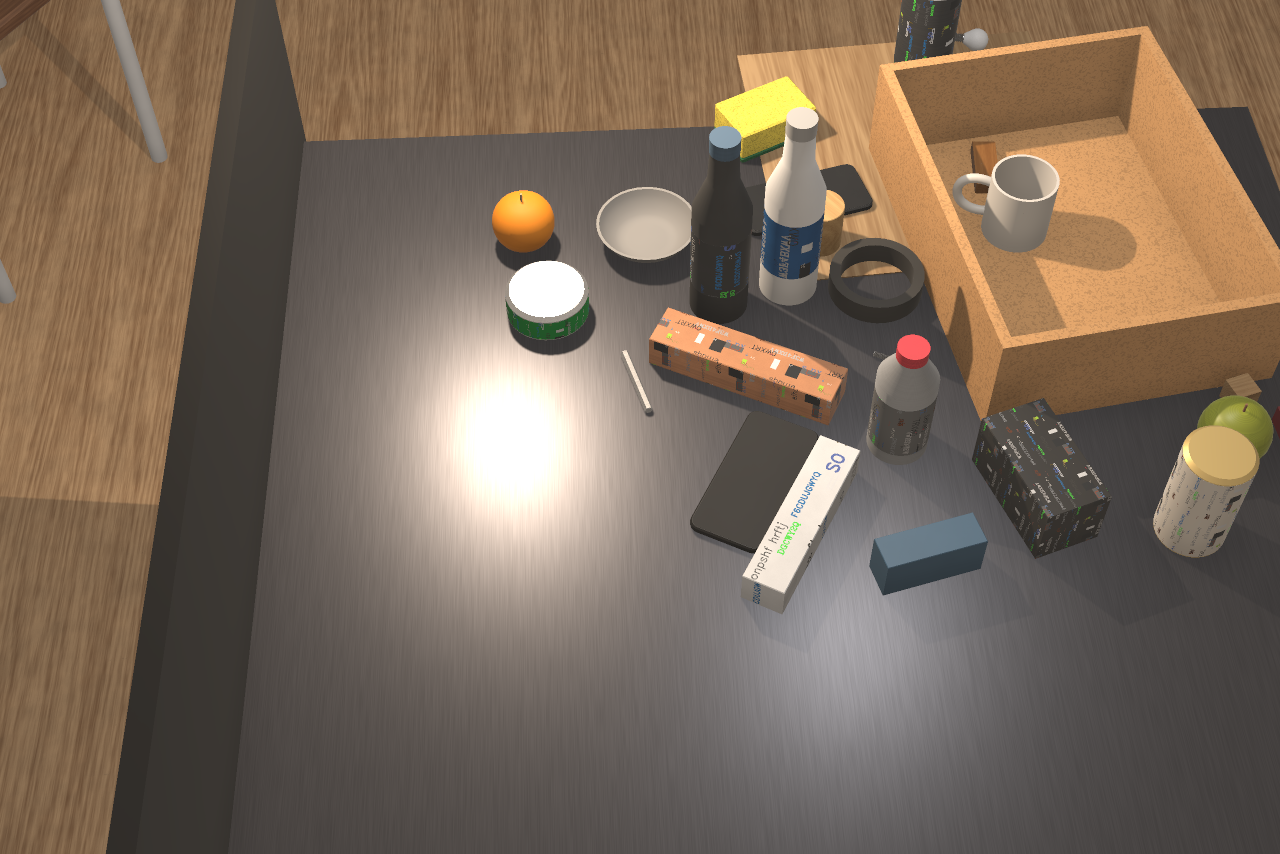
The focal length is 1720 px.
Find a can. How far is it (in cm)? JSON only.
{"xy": [547, 300], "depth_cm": 173.9}
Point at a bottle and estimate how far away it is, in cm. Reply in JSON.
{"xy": [721, 234], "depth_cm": 165.9}
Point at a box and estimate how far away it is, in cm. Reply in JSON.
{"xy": [1040, 478], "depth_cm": 156.1}
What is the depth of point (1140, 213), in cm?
184.8
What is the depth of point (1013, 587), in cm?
157.0
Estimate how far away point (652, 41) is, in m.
3.193
